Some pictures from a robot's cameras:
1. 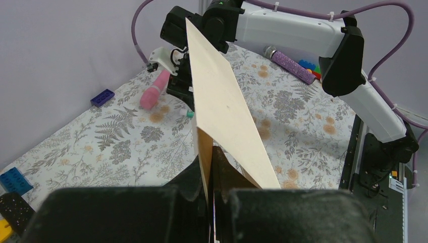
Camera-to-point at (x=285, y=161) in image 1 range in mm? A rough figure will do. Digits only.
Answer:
585
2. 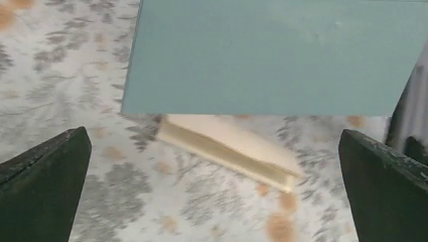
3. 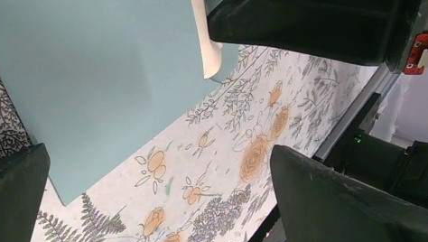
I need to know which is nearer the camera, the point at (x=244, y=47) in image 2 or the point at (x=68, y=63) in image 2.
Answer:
point at (x=244, y=47) in image 2
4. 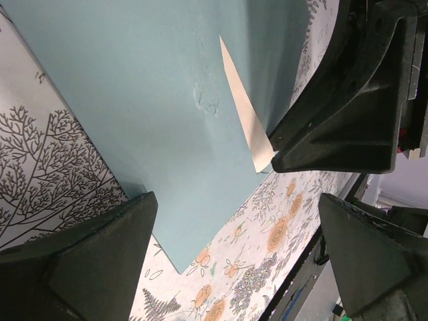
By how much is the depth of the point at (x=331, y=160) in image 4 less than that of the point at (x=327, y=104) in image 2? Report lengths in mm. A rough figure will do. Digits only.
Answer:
111
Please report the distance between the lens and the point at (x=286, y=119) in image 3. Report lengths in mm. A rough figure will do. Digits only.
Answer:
351
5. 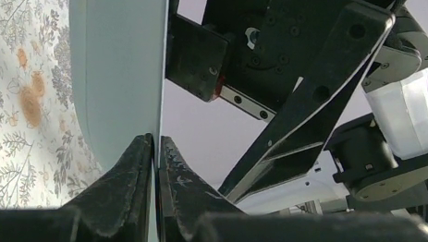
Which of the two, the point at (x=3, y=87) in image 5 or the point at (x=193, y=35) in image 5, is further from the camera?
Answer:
point at (x=3, y=87) in image 5
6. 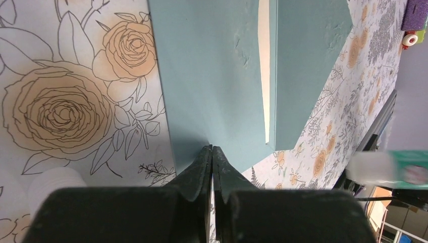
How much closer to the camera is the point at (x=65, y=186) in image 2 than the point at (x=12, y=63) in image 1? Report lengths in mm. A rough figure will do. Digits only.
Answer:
295
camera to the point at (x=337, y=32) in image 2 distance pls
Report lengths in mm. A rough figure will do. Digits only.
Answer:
276
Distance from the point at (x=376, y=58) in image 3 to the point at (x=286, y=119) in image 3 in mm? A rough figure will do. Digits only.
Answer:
173
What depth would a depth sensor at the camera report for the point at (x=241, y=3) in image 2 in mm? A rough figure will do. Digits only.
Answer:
238
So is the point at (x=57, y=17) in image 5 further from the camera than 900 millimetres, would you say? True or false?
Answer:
false
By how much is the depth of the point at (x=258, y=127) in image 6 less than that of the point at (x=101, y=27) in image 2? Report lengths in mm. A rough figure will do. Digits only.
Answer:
351
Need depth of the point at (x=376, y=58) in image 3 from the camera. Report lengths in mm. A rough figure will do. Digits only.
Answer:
180
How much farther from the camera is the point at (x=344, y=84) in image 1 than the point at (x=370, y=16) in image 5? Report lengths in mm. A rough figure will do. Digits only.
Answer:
218
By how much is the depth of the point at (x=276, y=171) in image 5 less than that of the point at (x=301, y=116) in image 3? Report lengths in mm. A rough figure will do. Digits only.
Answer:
151
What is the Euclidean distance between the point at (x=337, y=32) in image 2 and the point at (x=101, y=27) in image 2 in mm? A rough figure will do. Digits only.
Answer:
353
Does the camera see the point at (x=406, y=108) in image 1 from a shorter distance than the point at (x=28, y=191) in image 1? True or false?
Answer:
false
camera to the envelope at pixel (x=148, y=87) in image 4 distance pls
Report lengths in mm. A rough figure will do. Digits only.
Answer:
136
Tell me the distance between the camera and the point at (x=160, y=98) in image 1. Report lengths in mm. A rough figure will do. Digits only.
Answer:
687
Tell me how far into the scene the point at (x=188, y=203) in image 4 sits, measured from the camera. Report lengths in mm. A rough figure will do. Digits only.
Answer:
182
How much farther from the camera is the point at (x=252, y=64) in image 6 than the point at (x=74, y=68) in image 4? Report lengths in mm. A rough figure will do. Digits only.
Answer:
55
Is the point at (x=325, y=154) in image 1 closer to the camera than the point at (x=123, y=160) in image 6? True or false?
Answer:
false
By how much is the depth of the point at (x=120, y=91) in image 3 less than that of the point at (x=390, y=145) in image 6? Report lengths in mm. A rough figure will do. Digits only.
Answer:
587
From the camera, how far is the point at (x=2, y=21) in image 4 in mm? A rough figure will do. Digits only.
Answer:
92
